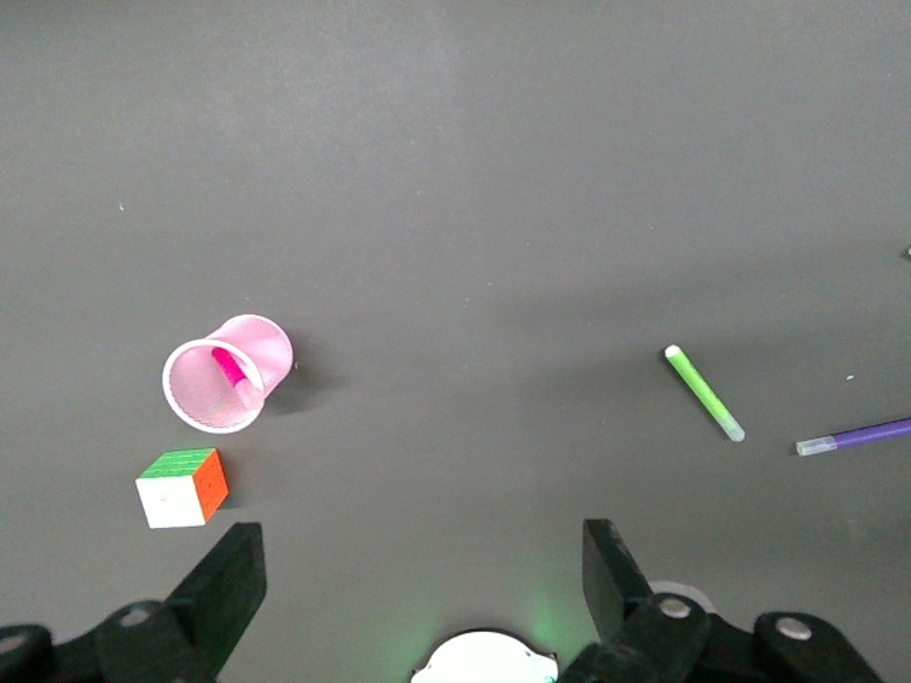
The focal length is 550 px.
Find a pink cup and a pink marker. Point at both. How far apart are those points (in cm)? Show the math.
Pink cup: at (204, 394), depth ≈ 53.0 cm
Pink marker: at (251, 397), depth ≈ 48.8 cm
Gap across the image ≈ 6.2 cm
Depth gap = 53.0 - 48.8 = 4.2 cm
Distance = √(gap across the image² + depth gap²) = √(6.2² + 4.2²) = 7.5 cm
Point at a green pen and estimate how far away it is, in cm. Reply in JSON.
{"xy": [675, 355], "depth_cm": 55.2}
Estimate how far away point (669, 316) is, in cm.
55.0
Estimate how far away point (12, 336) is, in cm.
58.0
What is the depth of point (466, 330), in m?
0.562
